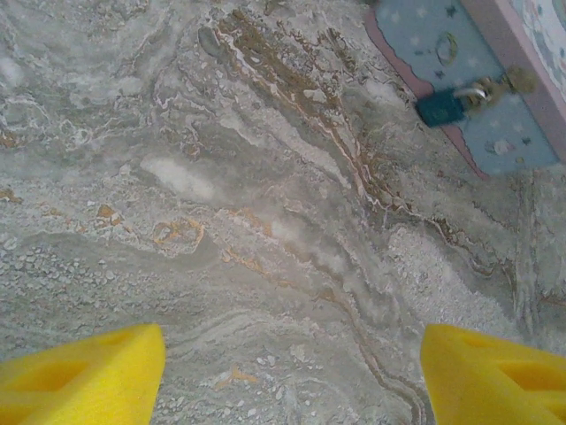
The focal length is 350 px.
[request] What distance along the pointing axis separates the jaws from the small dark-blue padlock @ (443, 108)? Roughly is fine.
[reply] 0.19 metres.
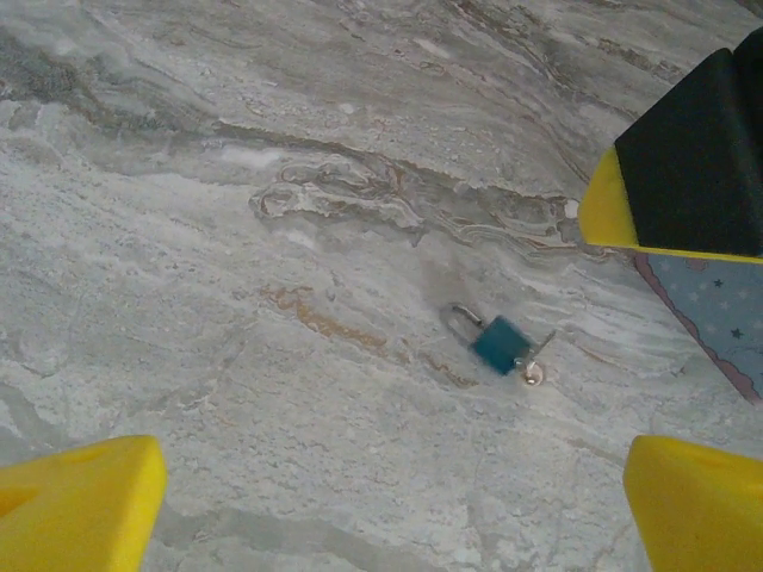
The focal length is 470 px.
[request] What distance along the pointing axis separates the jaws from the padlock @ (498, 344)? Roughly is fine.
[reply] 0.14 metres.
